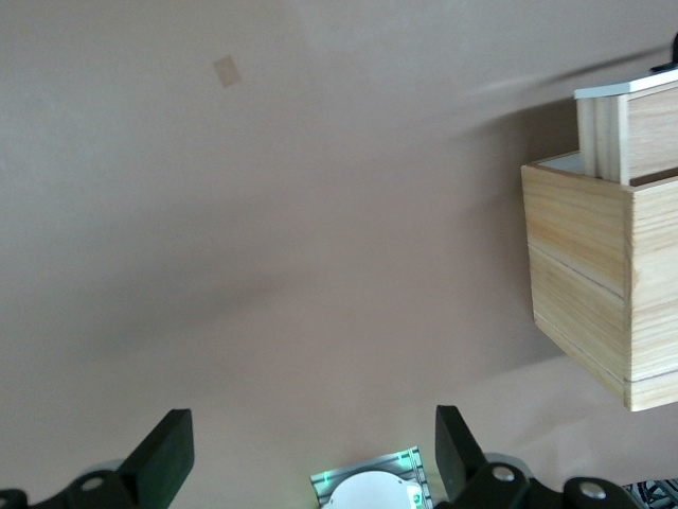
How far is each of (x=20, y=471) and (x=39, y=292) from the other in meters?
0.325

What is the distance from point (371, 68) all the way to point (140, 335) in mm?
483

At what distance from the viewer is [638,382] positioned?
0.431m

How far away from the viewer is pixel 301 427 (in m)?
0.676

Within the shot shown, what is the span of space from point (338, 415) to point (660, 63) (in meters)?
0.674

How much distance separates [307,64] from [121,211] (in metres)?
0.301

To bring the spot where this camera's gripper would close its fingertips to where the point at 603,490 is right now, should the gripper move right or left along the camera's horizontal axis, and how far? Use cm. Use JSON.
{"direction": "right", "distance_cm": 7.0}

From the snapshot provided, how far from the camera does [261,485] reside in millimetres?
710

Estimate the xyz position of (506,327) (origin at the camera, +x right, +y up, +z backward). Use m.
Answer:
(0.259, -0.107, -0.644)

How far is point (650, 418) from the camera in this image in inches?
29.01

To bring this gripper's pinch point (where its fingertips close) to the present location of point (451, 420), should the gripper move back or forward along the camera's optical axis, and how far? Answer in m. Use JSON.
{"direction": "back", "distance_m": 0.030}

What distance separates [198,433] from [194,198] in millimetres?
384

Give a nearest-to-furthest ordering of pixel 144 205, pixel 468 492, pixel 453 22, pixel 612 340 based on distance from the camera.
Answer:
pixel 468 492 → pixel 612 340 → pixel 453 22 → pixel 144 205

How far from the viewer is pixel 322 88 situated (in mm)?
499

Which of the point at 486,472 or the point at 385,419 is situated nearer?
the point at 486,472

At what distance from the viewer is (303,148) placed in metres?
0.522

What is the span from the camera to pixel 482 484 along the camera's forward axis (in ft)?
0.327

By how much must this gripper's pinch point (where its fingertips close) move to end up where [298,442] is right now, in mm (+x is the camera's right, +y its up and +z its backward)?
(-64, -245, -522)

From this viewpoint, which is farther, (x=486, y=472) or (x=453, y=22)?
(x=453, y=22)

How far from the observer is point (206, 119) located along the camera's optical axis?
0.500 m

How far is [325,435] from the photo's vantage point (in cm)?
68.6

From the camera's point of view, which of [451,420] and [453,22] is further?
[453,22]

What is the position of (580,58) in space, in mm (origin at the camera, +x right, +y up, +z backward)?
(300, 253, -514)

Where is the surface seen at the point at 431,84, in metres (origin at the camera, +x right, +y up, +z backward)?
(0.111, 0.217, -0.509)

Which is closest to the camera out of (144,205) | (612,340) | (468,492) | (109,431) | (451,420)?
(468,492)

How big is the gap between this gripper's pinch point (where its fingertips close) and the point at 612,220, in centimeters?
37.1

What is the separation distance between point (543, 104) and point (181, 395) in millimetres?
664
